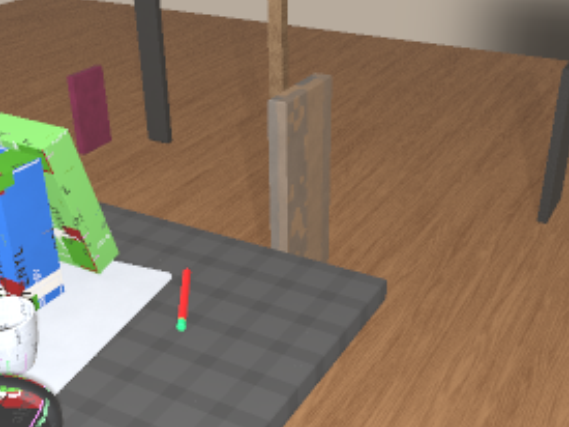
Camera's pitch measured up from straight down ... 63°
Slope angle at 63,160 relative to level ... 90°
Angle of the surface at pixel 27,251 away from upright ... 0°
